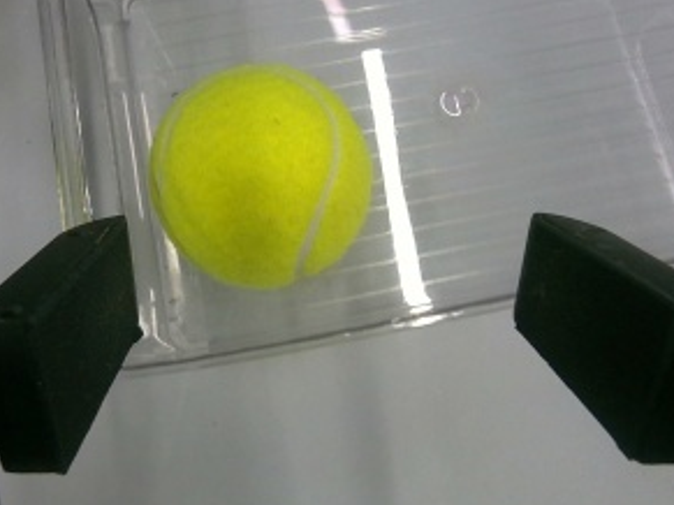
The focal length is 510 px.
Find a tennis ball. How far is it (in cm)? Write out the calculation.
Pixel: (260, 160)
Opposite edges: (215, 74), (304, 273)
Size in pixels = √((304 - 215)² + (273 - 74)²) = 218 px
True size ≈ 6.1 cm
Distance from the camera = focal length × true size / size in pixels = 510 × 6.1 / 218 = 14.3 cm
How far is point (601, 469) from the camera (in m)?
0.185
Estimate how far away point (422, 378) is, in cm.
19.1
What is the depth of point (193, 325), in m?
0.194
